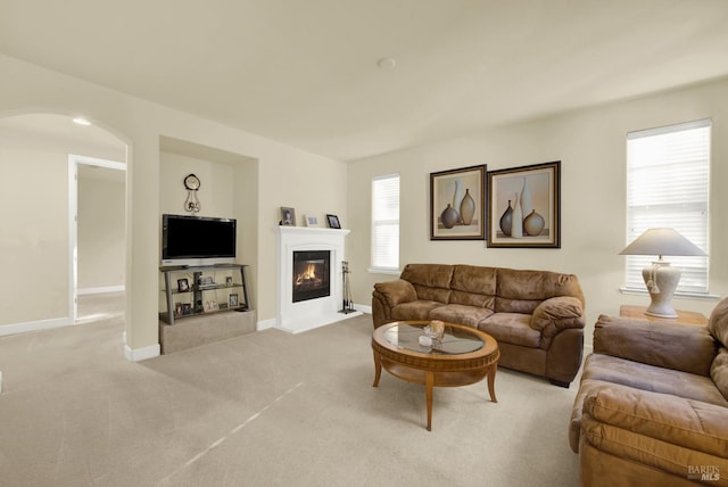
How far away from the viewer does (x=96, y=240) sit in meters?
7.20

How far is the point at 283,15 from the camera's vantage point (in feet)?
6.69

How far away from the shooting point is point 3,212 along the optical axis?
402 centimetres

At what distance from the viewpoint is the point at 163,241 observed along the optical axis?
11.9ft

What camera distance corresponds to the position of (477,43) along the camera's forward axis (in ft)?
7.57

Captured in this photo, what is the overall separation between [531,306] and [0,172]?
6.72 m

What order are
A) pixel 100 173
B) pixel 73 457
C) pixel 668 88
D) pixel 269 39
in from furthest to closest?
pixel 100 173 > pixel 668 88 > pixel 269 39 > pixel 73 457

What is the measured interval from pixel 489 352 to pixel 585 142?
2731 millimetres

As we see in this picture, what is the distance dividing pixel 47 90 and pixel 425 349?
383 cm

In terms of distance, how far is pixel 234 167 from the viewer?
15.3ft

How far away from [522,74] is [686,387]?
98.3 inches

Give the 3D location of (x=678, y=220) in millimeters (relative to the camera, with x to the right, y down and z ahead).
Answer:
(3037, -225, 3016)

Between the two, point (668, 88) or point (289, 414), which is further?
point (668, 88)

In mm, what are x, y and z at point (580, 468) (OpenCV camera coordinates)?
(878, 910, 1266)

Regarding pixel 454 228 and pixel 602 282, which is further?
pixel 454 228

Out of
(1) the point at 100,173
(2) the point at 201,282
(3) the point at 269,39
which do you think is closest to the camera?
(3) the point at 269,39

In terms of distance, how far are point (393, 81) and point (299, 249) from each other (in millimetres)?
2772

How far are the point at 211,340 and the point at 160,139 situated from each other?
239 centimetres

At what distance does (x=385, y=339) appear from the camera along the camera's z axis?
2541 millimetres

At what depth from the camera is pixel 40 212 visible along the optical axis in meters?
4.27

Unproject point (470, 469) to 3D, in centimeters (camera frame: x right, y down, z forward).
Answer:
(58, 124, 171)

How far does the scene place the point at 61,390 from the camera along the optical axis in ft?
8.39
